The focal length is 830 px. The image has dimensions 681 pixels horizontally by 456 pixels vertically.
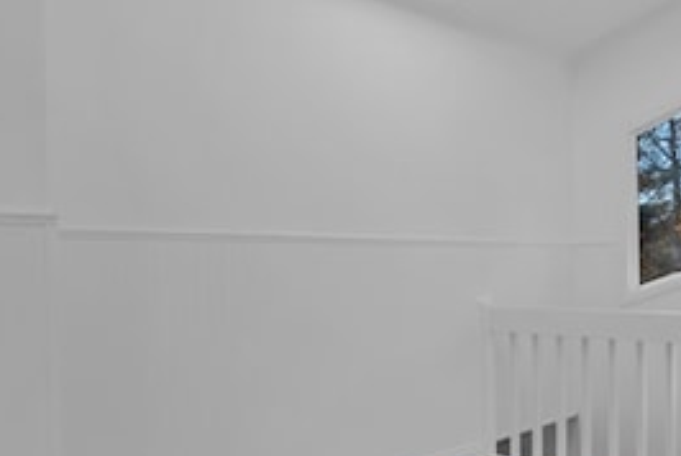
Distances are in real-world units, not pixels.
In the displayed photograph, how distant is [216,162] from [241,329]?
25.0 inches

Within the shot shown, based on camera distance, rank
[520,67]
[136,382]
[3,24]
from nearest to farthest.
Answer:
1. [3,24]
2. [136,382]
3. [520,67]

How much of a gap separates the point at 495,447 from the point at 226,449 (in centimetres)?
159

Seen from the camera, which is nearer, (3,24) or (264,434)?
(3,24)

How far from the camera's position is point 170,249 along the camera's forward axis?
3107mm

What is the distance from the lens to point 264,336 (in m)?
3.37

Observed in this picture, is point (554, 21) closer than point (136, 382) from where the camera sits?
No

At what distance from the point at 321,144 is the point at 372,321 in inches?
32.1

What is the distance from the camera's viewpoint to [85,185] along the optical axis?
2925 millimetres

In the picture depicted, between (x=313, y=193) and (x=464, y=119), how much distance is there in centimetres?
110

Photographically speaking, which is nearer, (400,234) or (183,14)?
(183,14)

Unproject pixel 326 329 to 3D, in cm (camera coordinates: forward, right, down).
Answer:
(358, -4, 42)

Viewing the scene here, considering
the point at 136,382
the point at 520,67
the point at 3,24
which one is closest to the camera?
the point at 3,24

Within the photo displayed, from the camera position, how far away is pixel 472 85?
4311 millimetres

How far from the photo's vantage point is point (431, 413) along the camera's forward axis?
397cm

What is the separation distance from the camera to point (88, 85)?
293 cm

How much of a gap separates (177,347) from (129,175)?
2.04 feet

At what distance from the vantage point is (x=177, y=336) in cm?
312

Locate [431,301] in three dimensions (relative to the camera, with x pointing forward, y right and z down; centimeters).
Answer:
(402, 45, 35)

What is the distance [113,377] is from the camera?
2.96m

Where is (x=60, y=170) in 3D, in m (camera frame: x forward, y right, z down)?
(2.88, -0.86, -0.18)

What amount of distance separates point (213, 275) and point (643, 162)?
2755 millimetres

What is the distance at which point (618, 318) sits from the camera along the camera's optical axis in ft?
11.9
